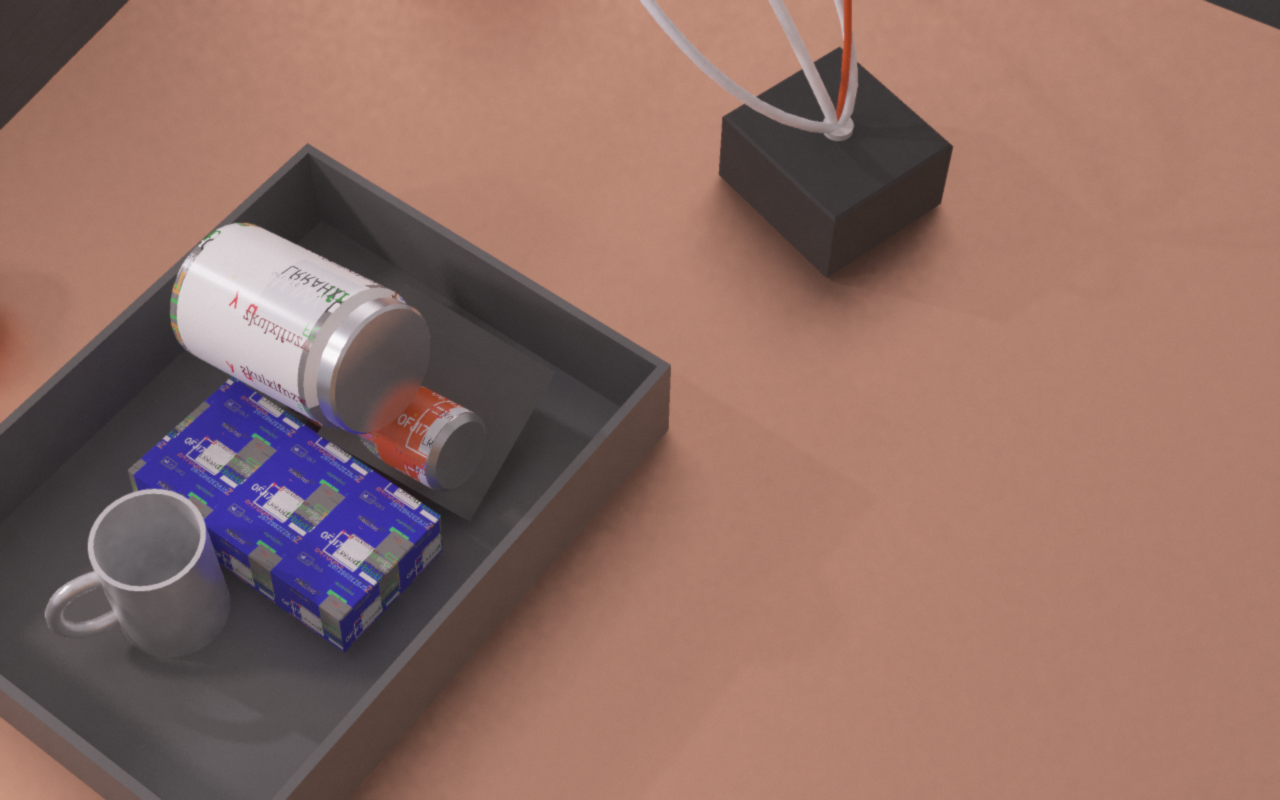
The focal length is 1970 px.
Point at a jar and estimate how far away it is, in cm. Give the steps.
Position in the image: (300, 328)
Opposite edges: (180, 269), (418, 388)
Size in the image = √((418 - 180)² + (388 - 269)²) = 266 px
True size ≈ 16.1 cm
Depth = focal length · true size / size in the image = 1970 · 16.1 / 266 = 119.2 cm
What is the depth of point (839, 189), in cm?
130.9
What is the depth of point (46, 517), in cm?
123.8
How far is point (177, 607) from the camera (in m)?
1.139
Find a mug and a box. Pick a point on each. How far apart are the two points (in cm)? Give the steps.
Mug: at (148, 556), depth ≈ 120.3 cm
Box: at (294, 512), depth ≈ 119.3 cm
Difference in the image plane ≈ 9.5 cm
Depth difference = 120.3 - 119.3 = 1.0 cm
Straight-line distance = √(difference in the image plane² + depth difference²) = √(9.5² + 1.0²) = 9.6 cm
